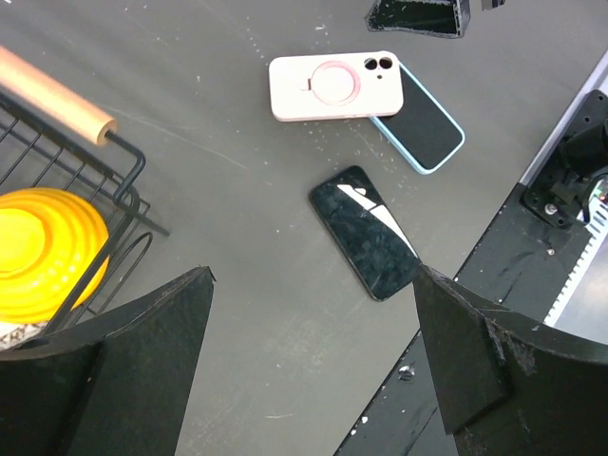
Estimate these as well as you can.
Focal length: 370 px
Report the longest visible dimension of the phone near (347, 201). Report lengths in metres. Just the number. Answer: 0.145
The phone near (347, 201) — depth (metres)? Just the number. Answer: 0.417
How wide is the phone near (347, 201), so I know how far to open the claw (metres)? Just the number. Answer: 0.071
